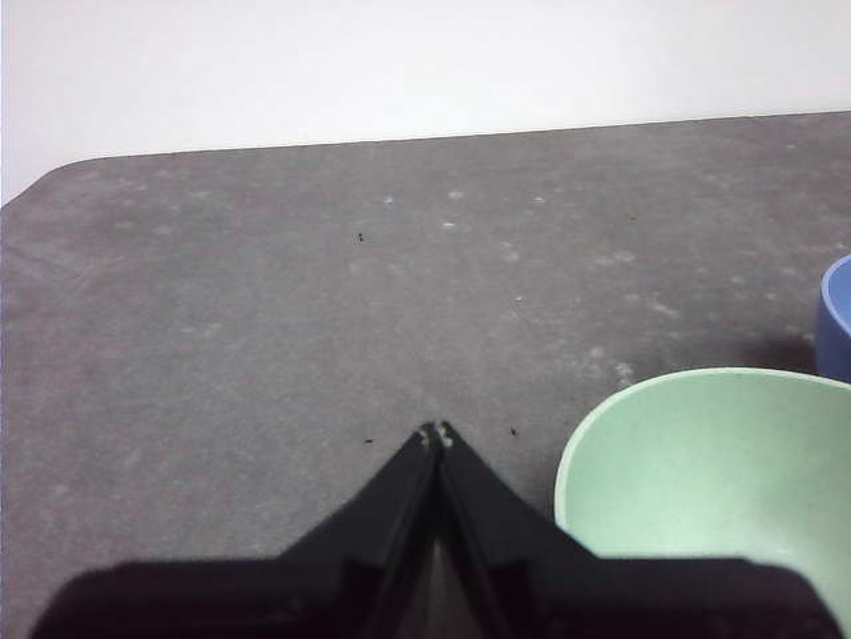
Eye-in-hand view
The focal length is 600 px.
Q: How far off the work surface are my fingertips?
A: 0.123 m
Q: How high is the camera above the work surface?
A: 0.216 m
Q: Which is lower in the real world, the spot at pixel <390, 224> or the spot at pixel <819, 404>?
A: the spot at pixel <390, 224>
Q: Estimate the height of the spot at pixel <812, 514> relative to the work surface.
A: 0.030 m
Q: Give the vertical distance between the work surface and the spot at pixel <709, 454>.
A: 0.045 m
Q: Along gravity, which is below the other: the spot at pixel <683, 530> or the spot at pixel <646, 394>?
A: the spot at pixel <683, 530>
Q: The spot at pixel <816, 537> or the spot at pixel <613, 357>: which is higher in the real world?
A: the spot at pixel <816, 537>
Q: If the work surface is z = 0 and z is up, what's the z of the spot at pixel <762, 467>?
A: 0.041 m
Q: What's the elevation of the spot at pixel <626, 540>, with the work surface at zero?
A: 0.027 m
